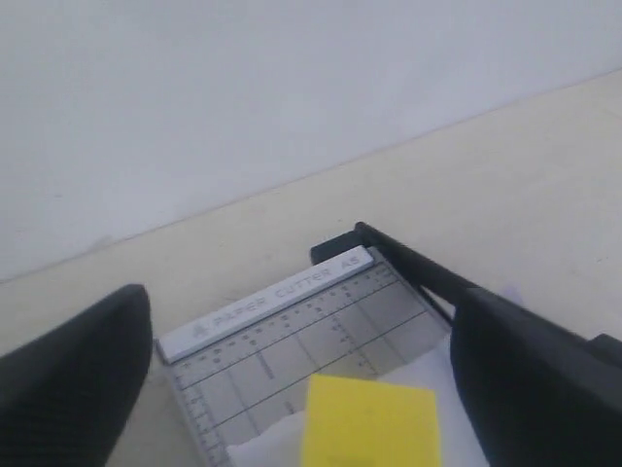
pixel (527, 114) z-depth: 57.3 cm
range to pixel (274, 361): 30.1 cm
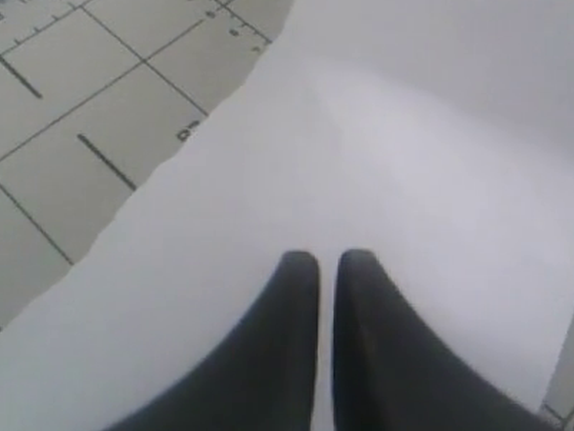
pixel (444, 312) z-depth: 15.7 cm
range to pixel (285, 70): 19.3 cm
